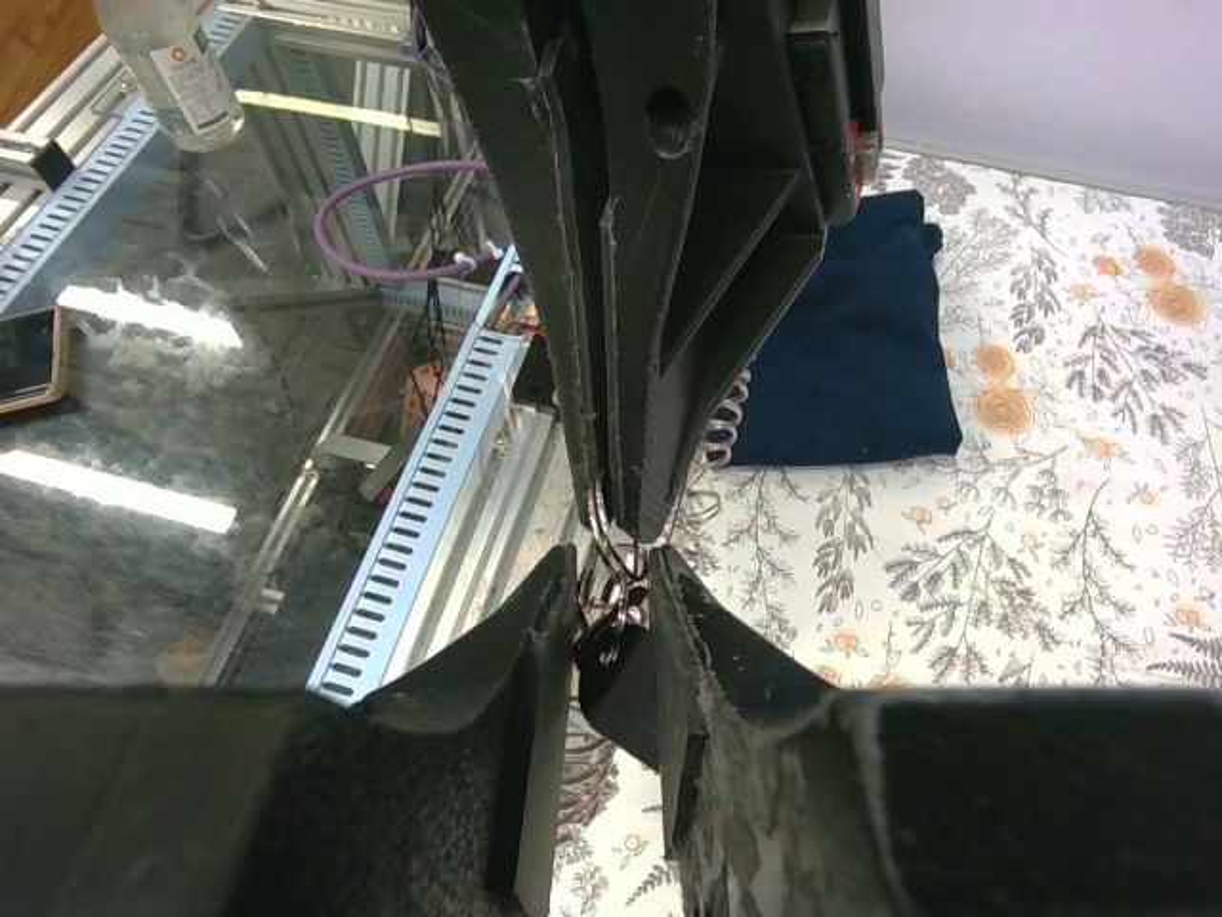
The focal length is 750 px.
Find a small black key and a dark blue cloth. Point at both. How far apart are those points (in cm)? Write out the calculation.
Small black key: at (617, 692), depth ≈ 13.9 cm
Dark blue cloth: at (850, 390), depth ≈ 47.8 cm
Gap across the image ≈ 17.4 cm
Depth gap = 47.8 - 13.9 = 33.9 cm
Distance = sqrt(gap across the image^2 + depth gap^2) = sqrt(17.4^2 + 33.9^2) = 38.1 cm
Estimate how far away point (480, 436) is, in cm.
49.2
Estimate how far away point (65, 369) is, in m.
0.504
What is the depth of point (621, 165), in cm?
11.7
